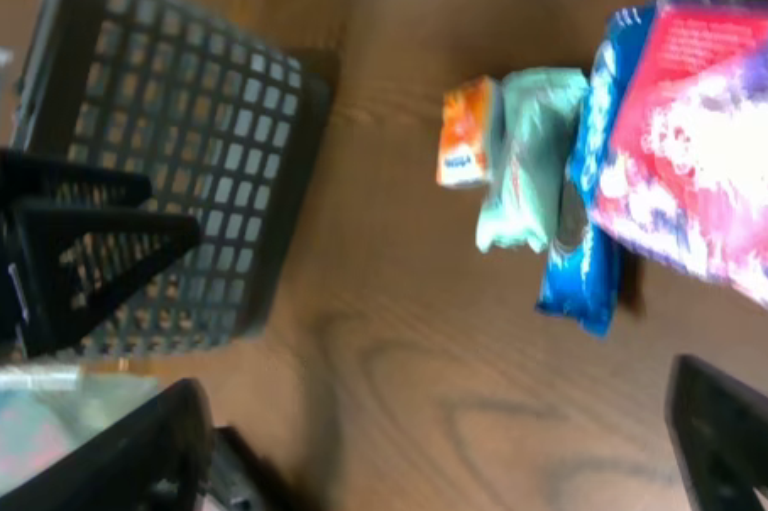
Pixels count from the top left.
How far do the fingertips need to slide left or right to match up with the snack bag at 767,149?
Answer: right 135 millimetres
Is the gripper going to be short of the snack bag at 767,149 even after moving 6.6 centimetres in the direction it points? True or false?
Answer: true
